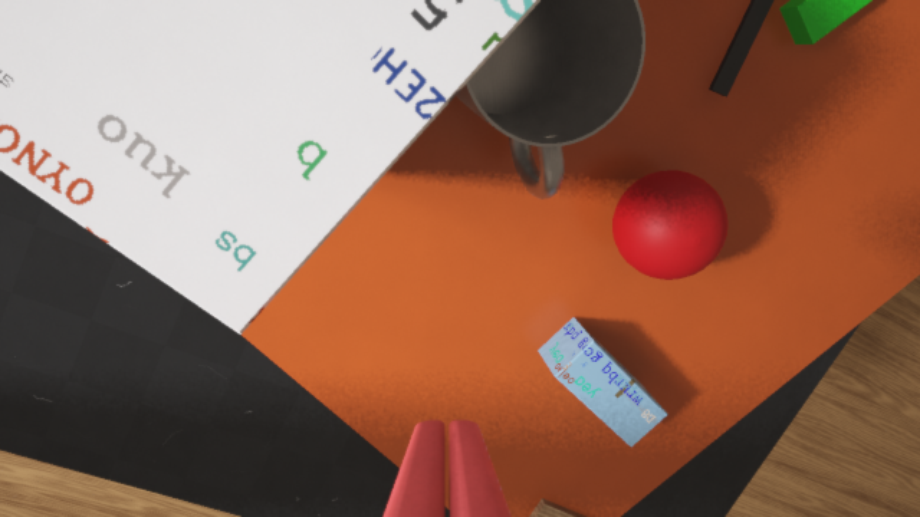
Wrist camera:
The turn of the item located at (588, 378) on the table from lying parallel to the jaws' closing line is 46°.
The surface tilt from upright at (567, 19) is 3°.
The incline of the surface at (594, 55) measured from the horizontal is 87°.
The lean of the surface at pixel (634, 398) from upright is 90°.
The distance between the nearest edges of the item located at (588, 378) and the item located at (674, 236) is 4 centimetres.
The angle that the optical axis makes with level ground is 69°.
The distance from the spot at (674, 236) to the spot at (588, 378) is 9 centimetres.
